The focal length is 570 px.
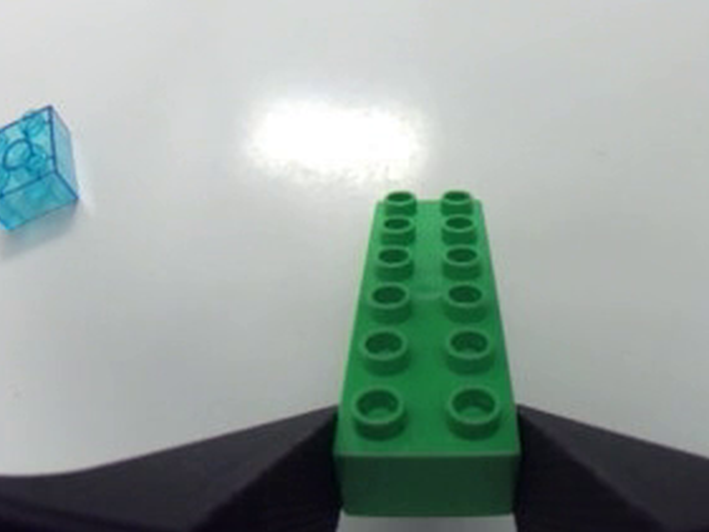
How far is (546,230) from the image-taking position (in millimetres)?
183

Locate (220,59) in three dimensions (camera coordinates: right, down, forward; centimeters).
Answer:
(-5.3, -7.9, 20.9)

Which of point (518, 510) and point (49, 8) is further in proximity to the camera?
point (49, 8)

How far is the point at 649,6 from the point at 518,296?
16.9 cm

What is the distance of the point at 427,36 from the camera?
0.701 ft

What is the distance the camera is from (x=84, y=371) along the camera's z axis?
0.541ft

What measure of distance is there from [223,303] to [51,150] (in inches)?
3.19

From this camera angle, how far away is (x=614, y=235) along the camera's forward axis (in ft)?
0.600

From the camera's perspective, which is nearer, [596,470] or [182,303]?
[596,470]

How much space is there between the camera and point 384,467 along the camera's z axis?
0.311ft

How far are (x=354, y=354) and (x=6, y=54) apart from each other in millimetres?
219

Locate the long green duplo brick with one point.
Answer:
(432,349)

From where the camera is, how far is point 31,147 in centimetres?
17.3

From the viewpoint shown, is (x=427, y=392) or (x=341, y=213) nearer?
(x=427, y=392)

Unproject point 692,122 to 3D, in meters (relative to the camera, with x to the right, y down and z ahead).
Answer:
(0.138, -0.060, 0.202)

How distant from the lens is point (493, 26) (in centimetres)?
21.7

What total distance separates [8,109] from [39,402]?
0.122 m

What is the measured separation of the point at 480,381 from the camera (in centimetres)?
10.4
